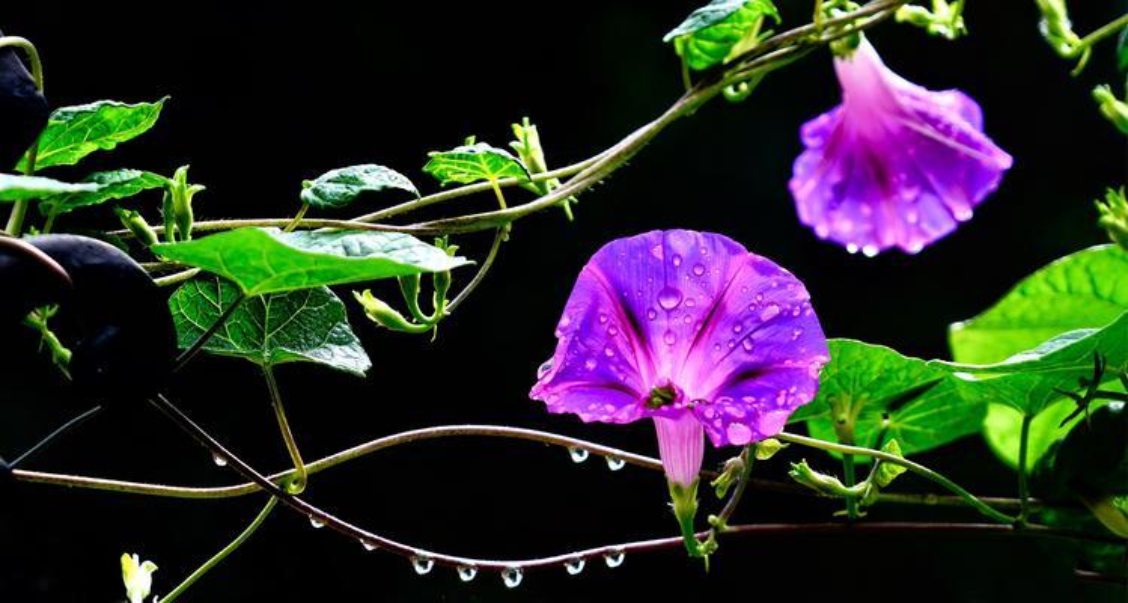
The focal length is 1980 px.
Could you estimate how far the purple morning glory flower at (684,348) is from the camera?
Approx. 18.9 inches
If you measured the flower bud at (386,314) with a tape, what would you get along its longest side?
Approx. 0.8 inches
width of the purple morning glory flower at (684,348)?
Approx. 2.5 inches
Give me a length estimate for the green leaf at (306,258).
Approx. 2.8 inches
